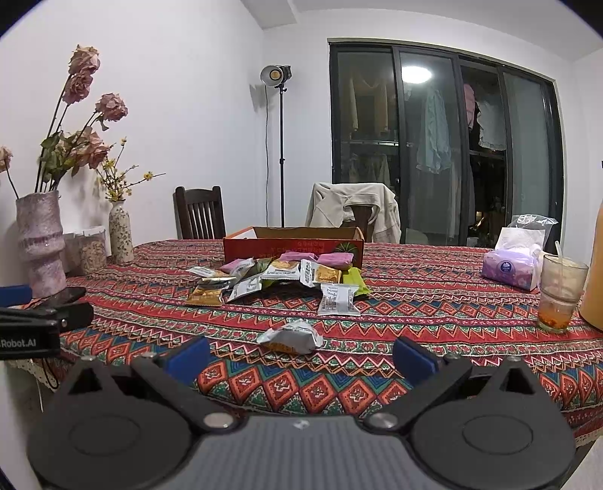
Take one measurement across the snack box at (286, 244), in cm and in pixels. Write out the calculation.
Real size ≈ 32.7 cm
Endpoints: (223, 242), (363, 248)
Apparent size = √((363 - 223)² + (248 - 242)²) = 140 px
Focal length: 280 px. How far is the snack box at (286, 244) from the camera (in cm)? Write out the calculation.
Depth = focal length · real size / apparent size = 280 · 32.7 / 140 = 65.4 cm
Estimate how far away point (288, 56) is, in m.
1.885
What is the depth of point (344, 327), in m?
0.364
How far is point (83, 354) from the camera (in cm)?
28.0
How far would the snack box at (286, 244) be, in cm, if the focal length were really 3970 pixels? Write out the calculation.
Depth = focal length · real size / apparent size = 3970 · 32.7 / 140 = 927.3 cm
